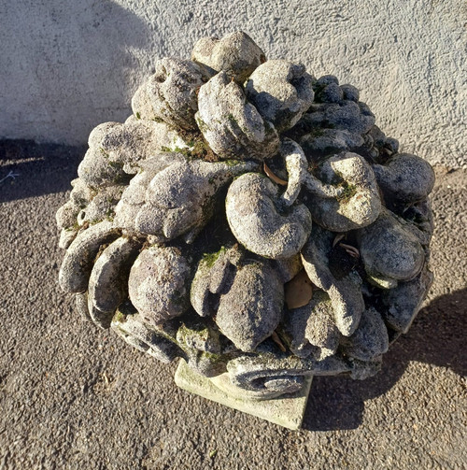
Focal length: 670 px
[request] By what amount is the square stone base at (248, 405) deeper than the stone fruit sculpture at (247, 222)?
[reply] About 11.8 in.
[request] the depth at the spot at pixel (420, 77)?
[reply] About 47.9 in.
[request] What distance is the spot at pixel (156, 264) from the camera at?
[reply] About 28.4 in.
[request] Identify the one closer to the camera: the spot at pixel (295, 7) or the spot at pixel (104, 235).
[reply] The spot at pixel (104, 235).
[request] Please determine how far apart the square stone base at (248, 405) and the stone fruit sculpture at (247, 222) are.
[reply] About 15.8 in.
